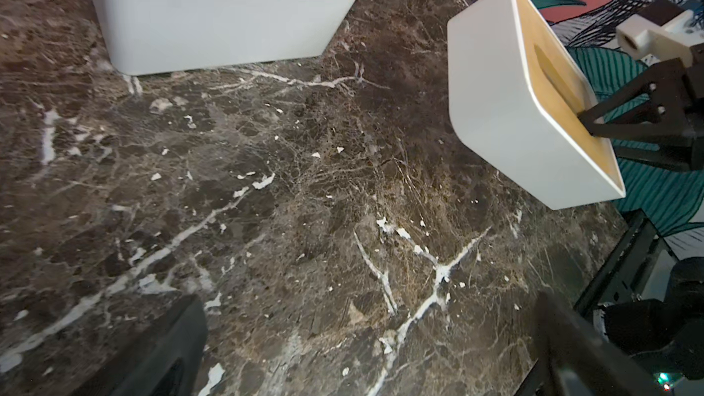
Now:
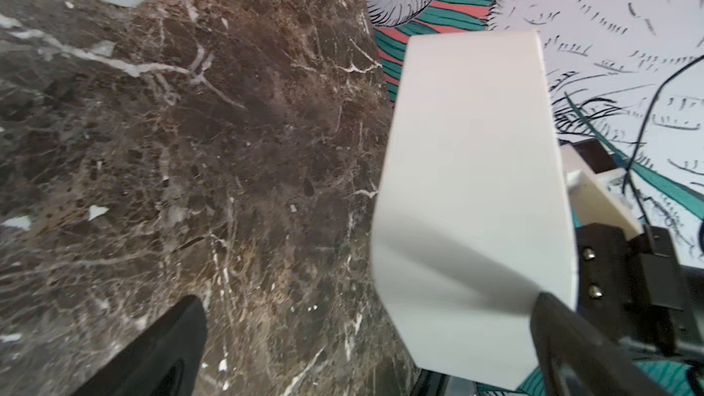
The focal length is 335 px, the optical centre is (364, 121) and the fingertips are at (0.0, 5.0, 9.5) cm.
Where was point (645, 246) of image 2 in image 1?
[696, 58]
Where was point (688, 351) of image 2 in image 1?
out of view
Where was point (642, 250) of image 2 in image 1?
[691, 66]
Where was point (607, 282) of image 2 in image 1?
[670, 95]
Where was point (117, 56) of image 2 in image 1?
[323, 80]
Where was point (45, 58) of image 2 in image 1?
[300, 90]
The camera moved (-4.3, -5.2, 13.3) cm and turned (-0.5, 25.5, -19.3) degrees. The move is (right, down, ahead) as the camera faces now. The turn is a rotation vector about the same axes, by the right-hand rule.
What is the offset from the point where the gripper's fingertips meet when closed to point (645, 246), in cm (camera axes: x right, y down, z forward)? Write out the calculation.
In image 1: (696, 58)
Lens distortion: small
With the camera's turn undone = (696, 58) rotated by (0.5, -25.5, 19.3) degrees = (484, 135)
Disparity in x = 484 - 645 = -161 px
Pixels from centre = 484 - 364 = 120 px
Depth = (focal length * move right - pixels from centre * move ahead) / disparity = (335 * (-4.3) - 120 * 13.3) / (-161) = (-1440.5 - 1596) / (-161) = -3036.5 / (-161) = 18.9 cm
Right of the camera ≈ 15.9 cm
Down from the camera ≈ 6.6 cm
Offset = (right, down, depth) - fingertips = (15.9, 6.6, 18.9) - (0.0, 5.0, 9.5) = (15.9, 1.6, 9.4) cm
Between the fingers? no
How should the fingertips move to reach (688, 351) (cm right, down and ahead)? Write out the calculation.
In image 1: out of view, so can't triangulate
Estimated depth ≈ 16.5 cm
Right of the camera ≈ 16.0 cm
Down from the camera ≈ 10.6 cm
Offset = (right, down, depth) - fingertips = (16.0, 10.6, 16.5) - (0.0, 5.0, 9.5) = (16.0, 5.6, 7.0) cm
Between the fingers? no
